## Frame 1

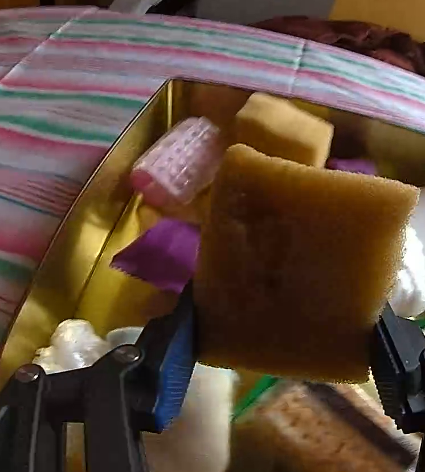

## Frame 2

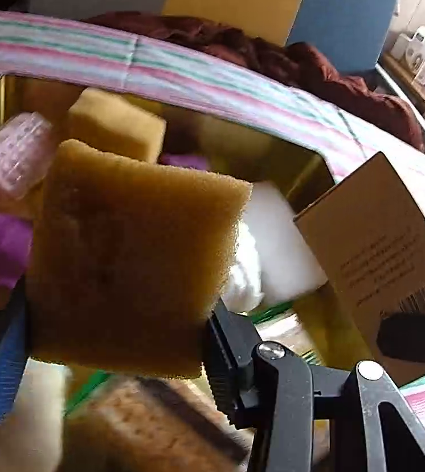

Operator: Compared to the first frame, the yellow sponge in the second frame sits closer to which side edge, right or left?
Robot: Left.
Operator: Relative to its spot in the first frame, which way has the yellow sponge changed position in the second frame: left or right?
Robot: Left.
